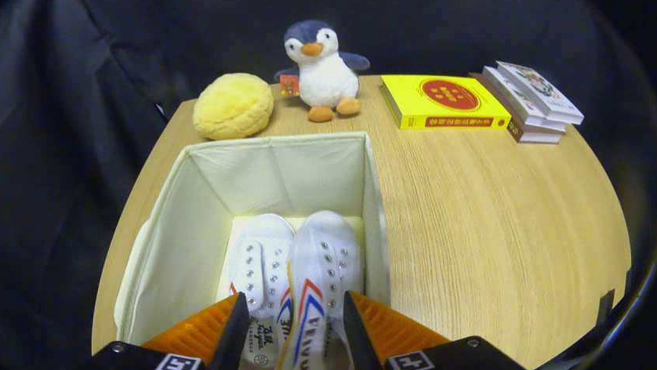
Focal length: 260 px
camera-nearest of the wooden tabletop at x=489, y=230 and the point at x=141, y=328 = The point at x=141, y=328.
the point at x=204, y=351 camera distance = 7 cm.
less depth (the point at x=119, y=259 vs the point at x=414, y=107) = The point at x=119, y=259.
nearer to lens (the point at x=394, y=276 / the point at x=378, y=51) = The point at x=394, y=276.
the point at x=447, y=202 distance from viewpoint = 36 cm.
